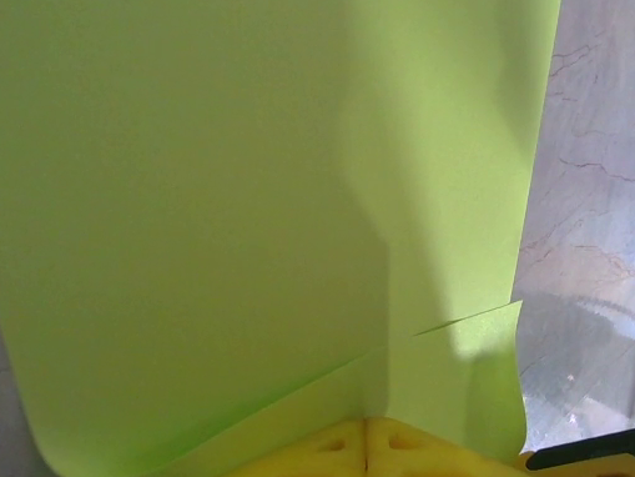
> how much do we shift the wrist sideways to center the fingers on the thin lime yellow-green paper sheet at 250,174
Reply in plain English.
Maybe 15 mm to the left.
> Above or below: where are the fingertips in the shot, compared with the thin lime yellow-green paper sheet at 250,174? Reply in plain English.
The fingertips appear below the thin lime yellow-green paper sheet at 250,174 in the shot.
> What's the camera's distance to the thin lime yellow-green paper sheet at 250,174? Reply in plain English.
The camera is 63 mm from the thin lime yellow-green paper sheet at 250,174.
